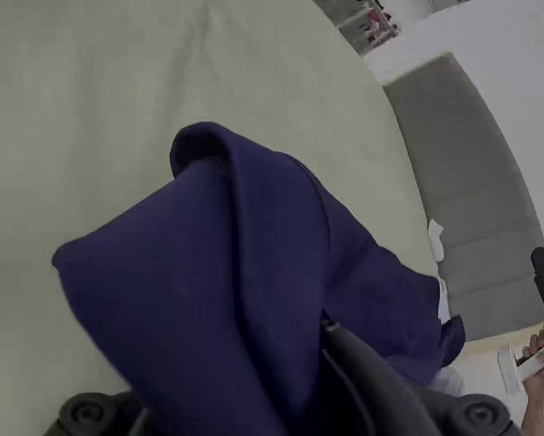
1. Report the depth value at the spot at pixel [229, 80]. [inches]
9.6 inches.
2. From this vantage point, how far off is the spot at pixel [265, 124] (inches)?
10.5 inches.
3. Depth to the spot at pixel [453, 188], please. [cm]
73.1 centimetres.
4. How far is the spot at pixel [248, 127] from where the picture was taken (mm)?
246 millimetres.
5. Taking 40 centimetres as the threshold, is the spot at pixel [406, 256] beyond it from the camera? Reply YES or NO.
YES.
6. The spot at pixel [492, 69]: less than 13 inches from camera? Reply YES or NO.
NO.
